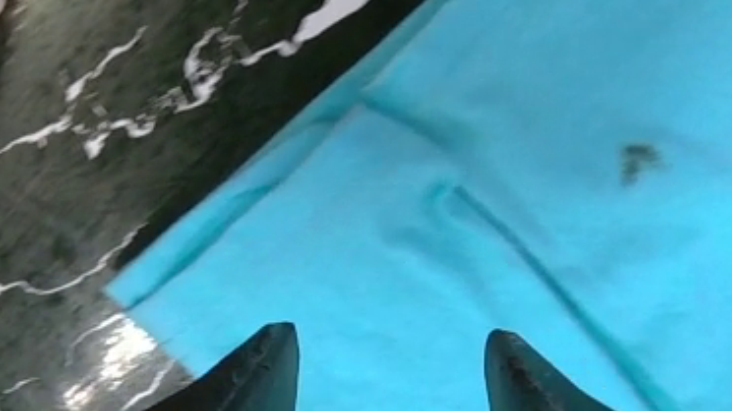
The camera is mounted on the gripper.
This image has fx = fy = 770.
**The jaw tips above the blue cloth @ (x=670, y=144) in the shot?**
no

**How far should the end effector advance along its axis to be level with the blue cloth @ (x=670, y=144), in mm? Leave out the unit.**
75

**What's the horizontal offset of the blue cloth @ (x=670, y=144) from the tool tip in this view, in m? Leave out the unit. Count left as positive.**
-0.074

